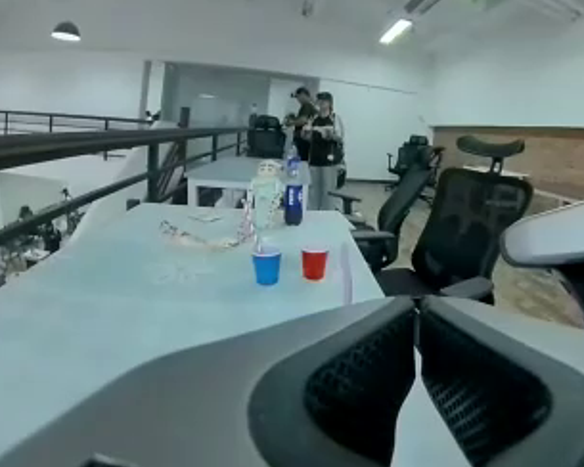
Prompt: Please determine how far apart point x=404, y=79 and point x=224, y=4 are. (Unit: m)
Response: Approx. 3.93 meters.

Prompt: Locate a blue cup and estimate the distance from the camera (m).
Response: x=265, y=265, 0.68 meters

